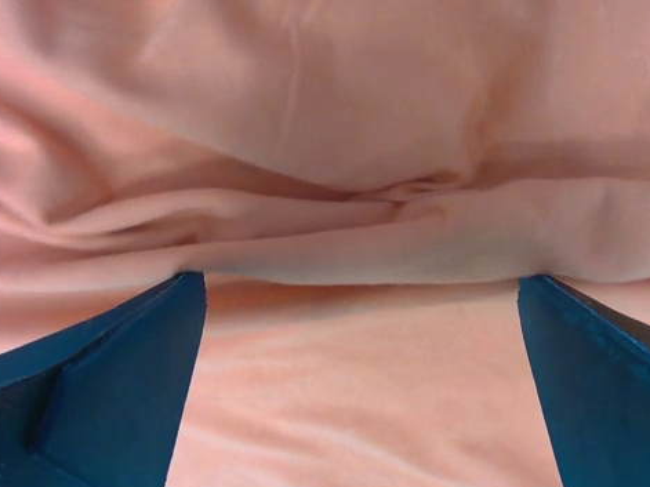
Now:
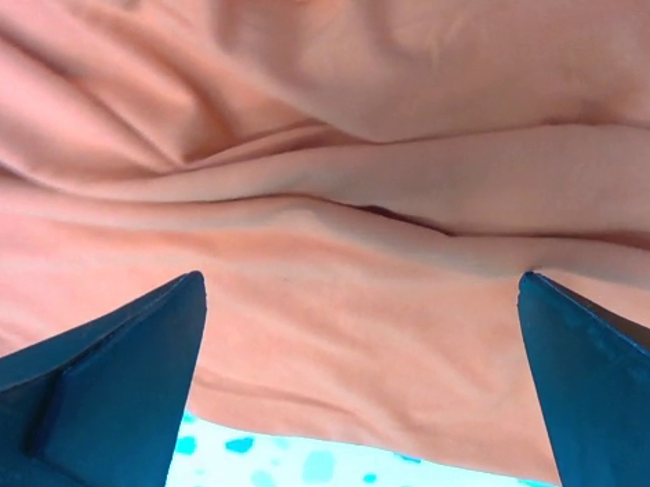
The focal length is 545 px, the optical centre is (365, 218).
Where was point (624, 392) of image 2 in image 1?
on the gripper
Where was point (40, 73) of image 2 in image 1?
out of view
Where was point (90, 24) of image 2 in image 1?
out of view
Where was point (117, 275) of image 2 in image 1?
hidden
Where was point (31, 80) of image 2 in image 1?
out of view
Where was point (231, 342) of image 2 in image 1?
hidden
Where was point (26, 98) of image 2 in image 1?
out of view
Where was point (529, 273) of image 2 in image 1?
on the gripper
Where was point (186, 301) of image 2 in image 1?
on the gripper
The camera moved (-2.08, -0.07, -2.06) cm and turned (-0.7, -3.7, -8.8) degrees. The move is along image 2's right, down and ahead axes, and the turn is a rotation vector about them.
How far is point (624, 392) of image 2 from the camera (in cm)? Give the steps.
In image 1: it moves with the camera, so can't triangulate
Depth ≈ 8.9 cm
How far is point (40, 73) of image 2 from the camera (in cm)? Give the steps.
In image 1: out of view, so can't triangulate
Depth ≈ 18.5 cm
